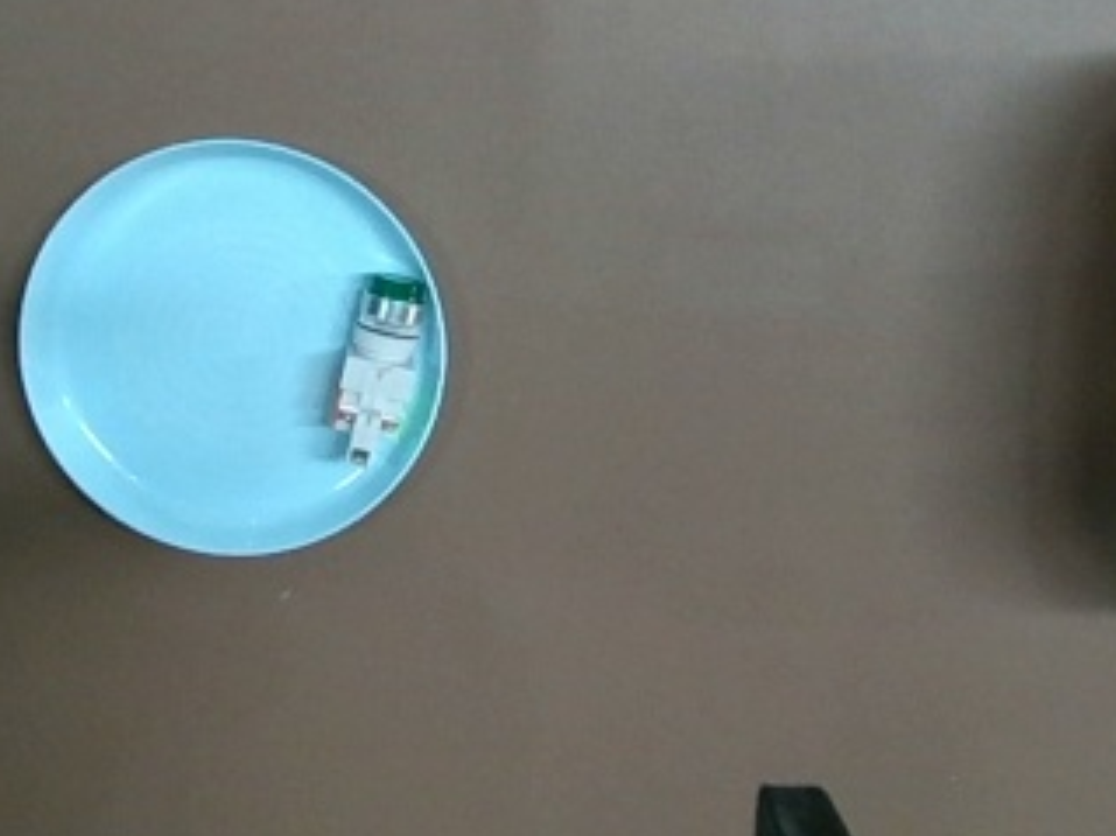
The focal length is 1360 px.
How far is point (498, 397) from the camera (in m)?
0.610
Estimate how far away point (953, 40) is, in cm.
58.1
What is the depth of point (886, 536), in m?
0.624
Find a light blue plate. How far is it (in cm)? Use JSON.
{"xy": [183, 323], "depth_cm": 60.0}
